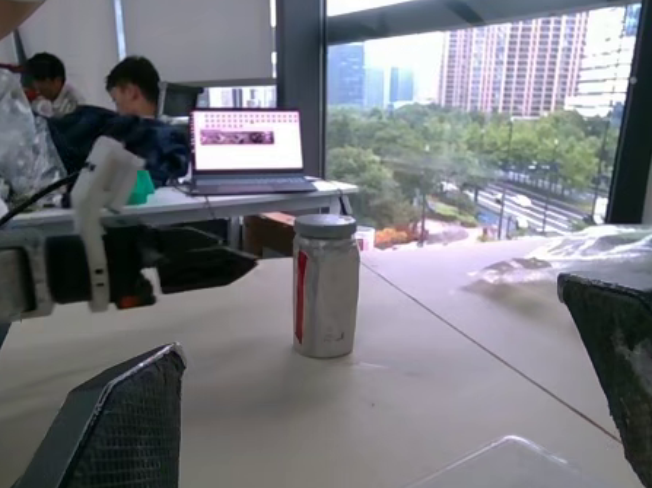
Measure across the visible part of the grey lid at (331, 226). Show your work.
Real size ≈ 4.7 cm
Edge pixels: (295, 226), (356, 226)
Apparent size = 356 - 295 = 61 px
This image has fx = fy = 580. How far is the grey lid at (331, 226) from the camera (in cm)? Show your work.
Depth = focal length · real size / apparent size = 580 · 4.7 / 61 = 44.7 cm
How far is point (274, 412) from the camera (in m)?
0.379
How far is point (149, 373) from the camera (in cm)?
9.1
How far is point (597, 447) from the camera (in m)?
0.360
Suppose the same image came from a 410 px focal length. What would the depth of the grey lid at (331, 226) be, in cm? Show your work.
Depth = focal length · real size / apparent size = 410 · 4.7 / 61 = 31.6 cm
